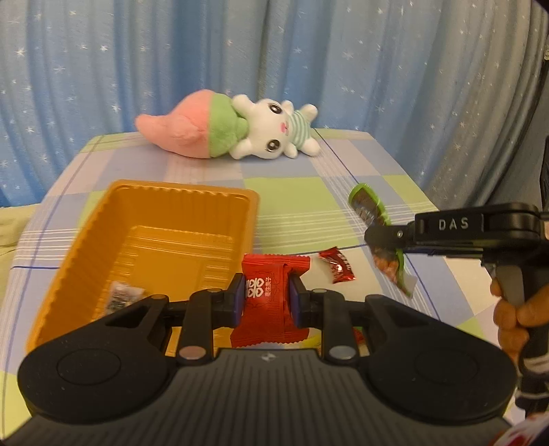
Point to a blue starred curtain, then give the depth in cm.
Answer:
(240, 51), 51.0 cm

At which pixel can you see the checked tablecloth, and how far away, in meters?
(295, 202), 0.424 meters

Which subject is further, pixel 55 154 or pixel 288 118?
pixel 55 154

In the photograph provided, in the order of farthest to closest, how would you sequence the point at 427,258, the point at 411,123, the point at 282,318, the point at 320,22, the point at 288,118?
the point at 411,123 > the point at 320,22 > the point at 288,118 > the point at 427,258 > the point at 282,318

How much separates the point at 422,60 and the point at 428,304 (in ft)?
2.59

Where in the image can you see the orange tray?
(82, 240)

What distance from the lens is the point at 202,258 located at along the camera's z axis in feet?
1.06

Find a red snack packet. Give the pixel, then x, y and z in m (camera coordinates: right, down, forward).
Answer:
[271,302], at (0.002, 0.047, 0.136)

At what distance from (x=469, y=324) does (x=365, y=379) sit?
364 millimetres

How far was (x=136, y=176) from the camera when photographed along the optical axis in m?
0.45

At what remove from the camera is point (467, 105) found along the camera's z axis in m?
0.78

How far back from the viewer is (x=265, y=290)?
13.9cm

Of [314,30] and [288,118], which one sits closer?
[288,118]

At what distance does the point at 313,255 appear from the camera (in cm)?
34.7

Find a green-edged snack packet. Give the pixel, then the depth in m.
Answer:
(369, 209), 0.226 m

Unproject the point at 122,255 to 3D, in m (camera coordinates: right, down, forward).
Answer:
(-0.200, 0.053, 0.309)

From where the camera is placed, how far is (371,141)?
2.119 ft

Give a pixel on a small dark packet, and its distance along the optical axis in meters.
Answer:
(122, 296), 0.245 meters

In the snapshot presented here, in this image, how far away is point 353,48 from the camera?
0.56m

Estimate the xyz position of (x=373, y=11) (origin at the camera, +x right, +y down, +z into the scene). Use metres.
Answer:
(0.278, -0.544, 0.471)

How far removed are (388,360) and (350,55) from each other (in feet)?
2.42

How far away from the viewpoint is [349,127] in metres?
0.72

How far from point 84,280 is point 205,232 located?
0.587 feet
